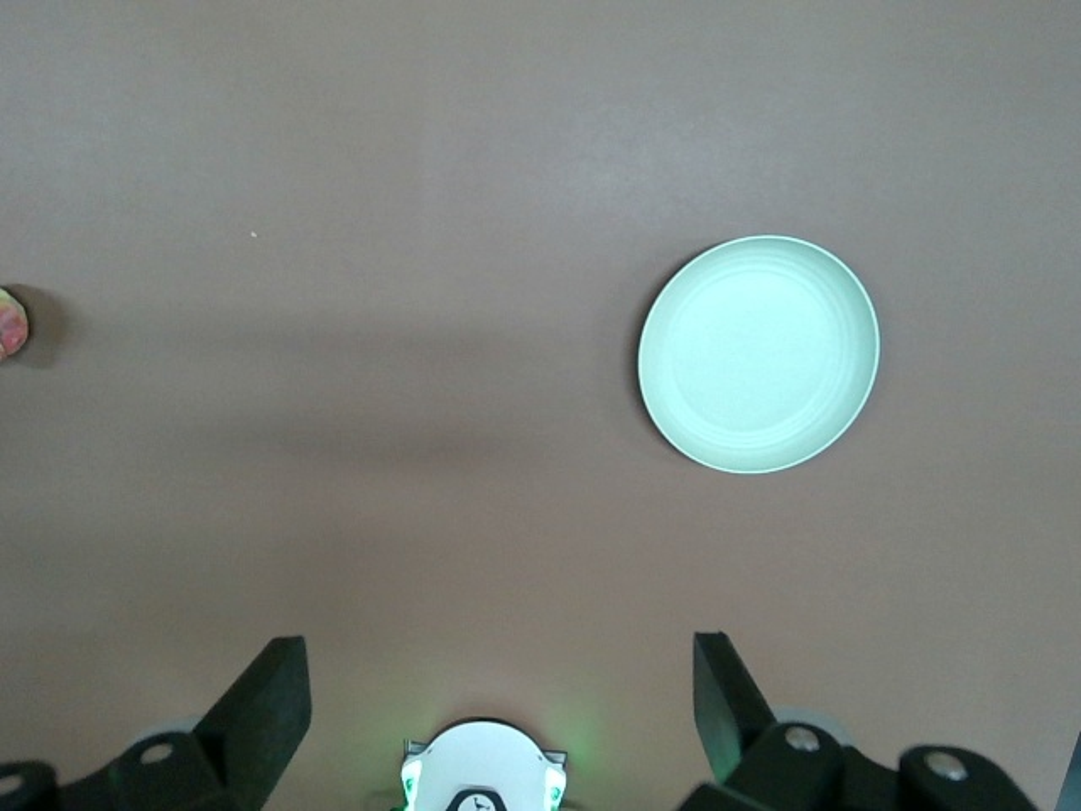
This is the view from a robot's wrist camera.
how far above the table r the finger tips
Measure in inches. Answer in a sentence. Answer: The drop is 18.7 inches.
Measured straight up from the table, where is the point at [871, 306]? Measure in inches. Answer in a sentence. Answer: Its height is 0.8 inches.
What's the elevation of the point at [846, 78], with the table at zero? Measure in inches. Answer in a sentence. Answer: Its height is 0.0 inches.
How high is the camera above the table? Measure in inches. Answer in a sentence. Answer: The camera is at 24.3 inches.
